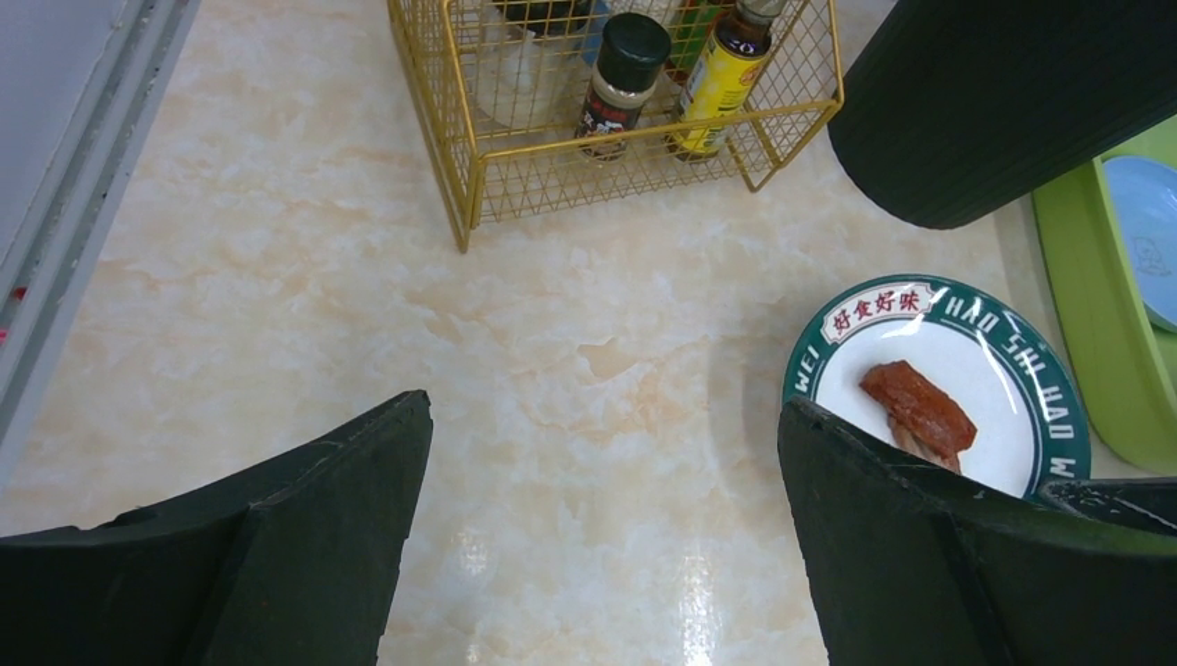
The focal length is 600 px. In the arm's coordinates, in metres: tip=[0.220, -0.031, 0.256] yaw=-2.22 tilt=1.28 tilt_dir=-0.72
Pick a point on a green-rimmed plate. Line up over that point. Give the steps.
Green-rimmed plate: at (920, 319)
Where the gripper would land: (503, 515)
Offset right in the image: about 0.281 m
Offset up in the image: about 0.137 m
Image right, in the arm's axes = (cos(yaw), sin(yaw)) = (cos(-2.22), sin(-2.22)) = (-0.605, -0.797)
Image up, in the arm's axes = (-sin(yaw), cos(yaw)) = (0.797, -0.605)
Move = offset right * image right + offset up * image up = 0.281 * (-0.605, -0.797) + 0.137 * (0.797, -0.605) = (-0.061, -0.307) m
Target = tip + move = (0.220, -0.031) + (-0.061, -0.307) = (0.159, -0.338) m
Distance to move = sqrt((-0.061)^2 + (-0.307)^2) = 0.313 m
Lined up already (within 0.02 m)? 0.313 >= 0.02, so no
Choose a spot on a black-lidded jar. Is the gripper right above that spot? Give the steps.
Black-lidded jar: at (634, 40)
Where the gripper would land: (503, 515)
Offset right in the image: about 0.044 m
Offset up in the image: about 0.248 m
Image right, in the arm's axes = (cos(yaw), sin(yaw)) = (cos(-2.22), sin(-2.22)) = (-0.605, -0.797)
Image up, in the arm's axes = (-sin(yaw), cos(yaw)) = (0.797, -0.605)
Move = offset right * image right + offset up * image up = 0.044 * (-0.605, -0.797) + 0.248 * (0.797, -0.605) = (0.171, -0.185) m
Target = tip + move = (0.220, -0.031) + (0.171, -0.185) = (0.391, -0.216) m
Distance to move = sqrt(0.171^2 + (-0.185)^2) = 0.252 m
Lined up (within 0.02 m)? 0.252 >= 0.02, so no
